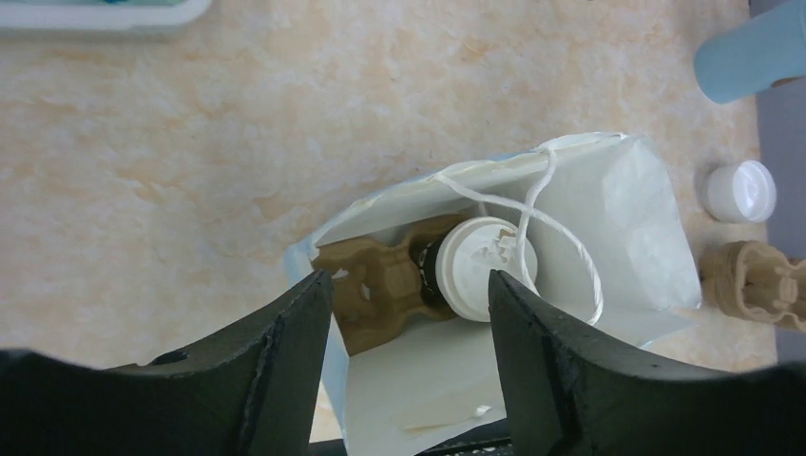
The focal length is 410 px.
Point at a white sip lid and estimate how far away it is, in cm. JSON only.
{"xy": [477, 249], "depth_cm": 33.7}
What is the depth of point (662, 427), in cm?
5.2
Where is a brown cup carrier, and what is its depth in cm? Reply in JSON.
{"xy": [754, 282], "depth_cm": 57.7}
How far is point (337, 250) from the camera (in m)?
0.405
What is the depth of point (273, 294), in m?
0.418
